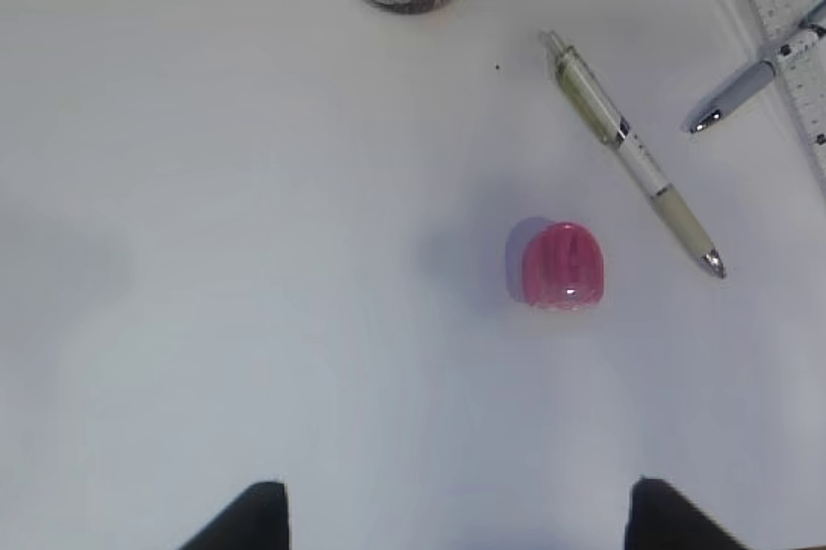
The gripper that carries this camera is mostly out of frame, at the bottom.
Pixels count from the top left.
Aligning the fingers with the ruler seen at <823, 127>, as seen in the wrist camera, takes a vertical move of 34 millimetres up.
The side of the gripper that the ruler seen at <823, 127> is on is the right.
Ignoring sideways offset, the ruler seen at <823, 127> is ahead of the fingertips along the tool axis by 311 millimetres.
